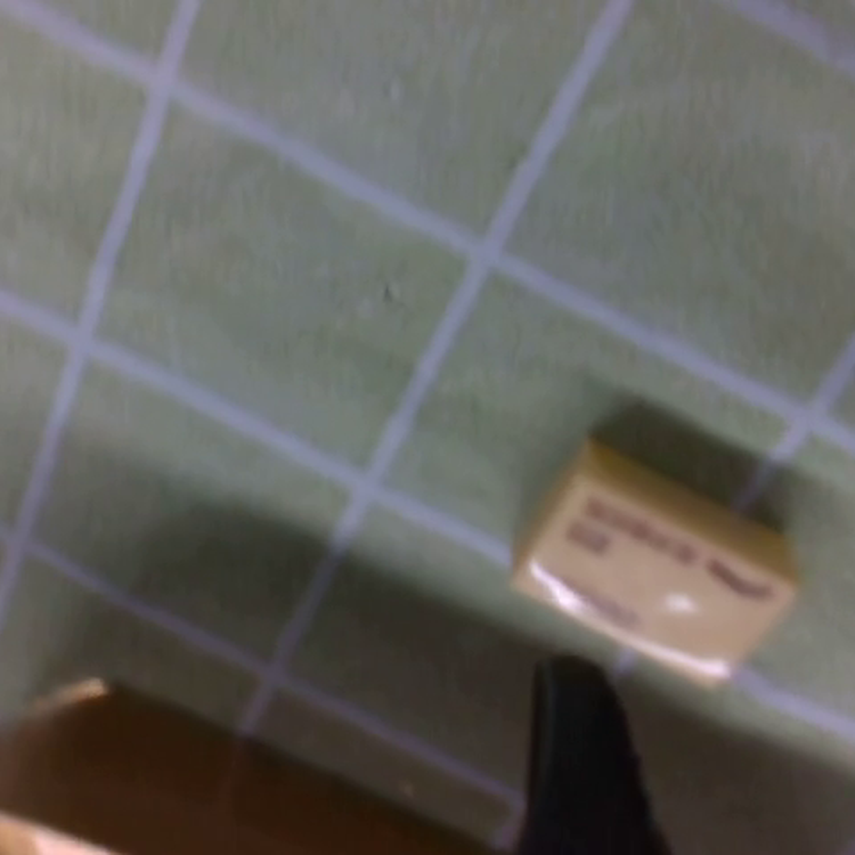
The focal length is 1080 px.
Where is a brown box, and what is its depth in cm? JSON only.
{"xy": [670, 574], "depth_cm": 14.3}
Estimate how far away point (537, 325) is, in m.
0.14
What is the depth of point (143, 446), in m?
0.16
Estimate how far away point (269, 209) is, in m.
0.14
